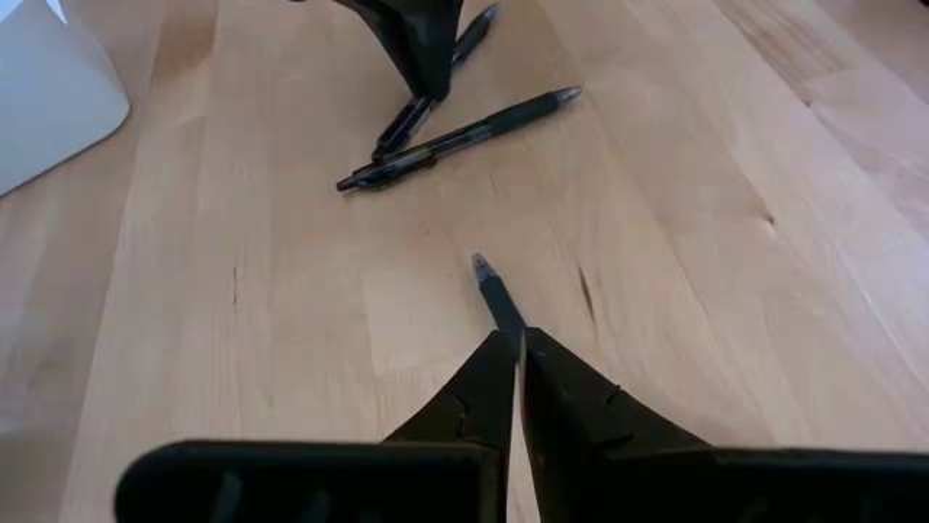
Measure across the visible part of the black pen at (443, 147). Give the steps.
Physical size ≈ 14.3 cm
Opposite edges: (339, 191), (581, 91)
Size in the image = √((581 − 339)² + (191 − 91)²) = 262 px
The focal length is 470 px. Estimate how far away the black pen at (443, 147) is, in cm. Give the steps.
Distance from the camera = focal length × physical size / size in the image = 470 × 14.3 / 262 = 25.7 cm
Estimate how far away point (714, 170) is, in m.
0.223
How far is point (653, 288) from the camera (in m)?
0.200
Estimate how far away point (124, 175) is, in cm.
29.5
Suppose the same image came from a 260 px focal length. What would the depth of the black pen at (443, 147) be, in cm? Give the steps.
Distance from the camera = focal length × physical size / size in the image = 260 × 14.3 / 262 = 14.2 cm
